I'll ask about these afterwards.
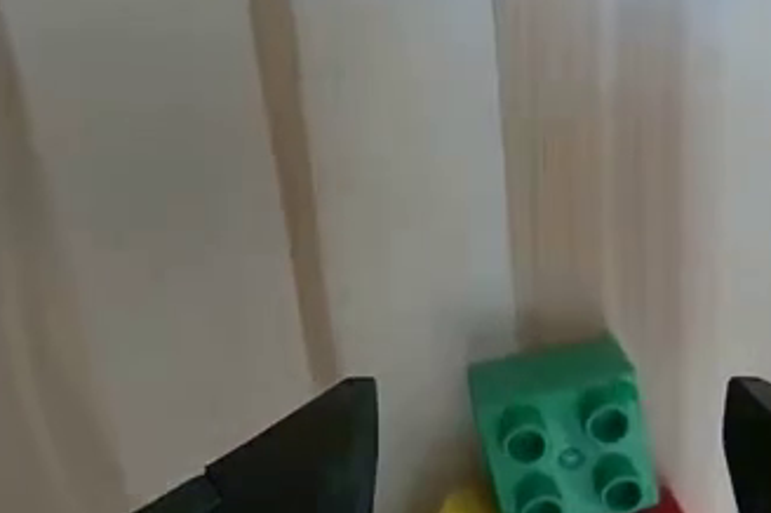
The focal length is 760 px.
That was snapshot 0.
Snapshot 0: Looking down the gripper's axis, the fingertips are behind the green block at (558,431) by 33 mm.
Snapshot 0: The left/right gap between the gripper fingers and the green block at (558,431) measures 5 mm right.
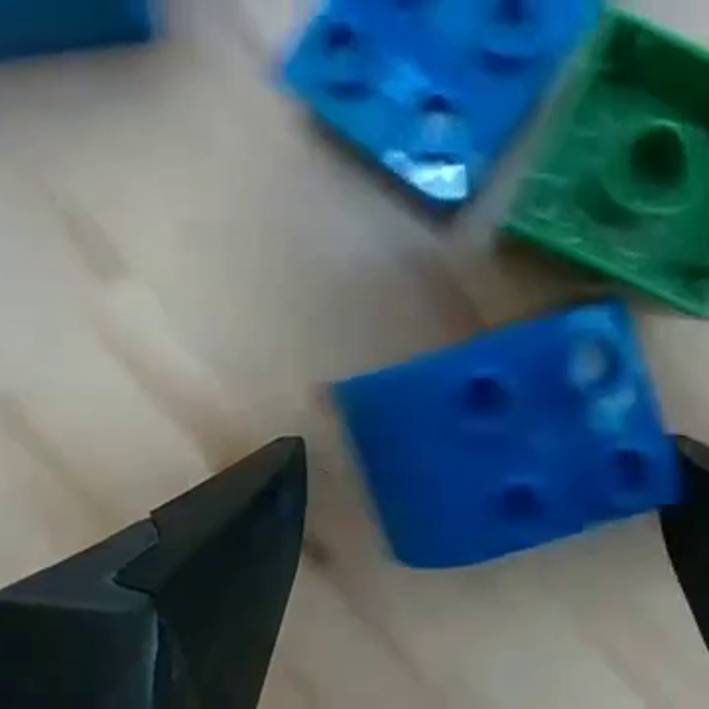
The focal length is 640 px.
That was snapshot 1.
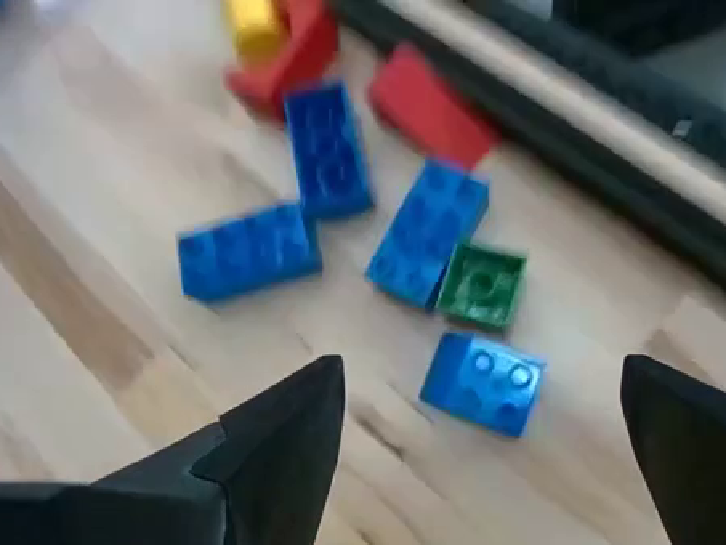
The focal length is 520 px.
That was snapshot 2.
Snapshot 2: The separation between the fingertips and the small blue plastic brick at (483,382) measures 101 mm.
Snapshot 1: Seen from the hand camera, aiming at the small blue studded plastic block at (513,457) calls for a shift up.
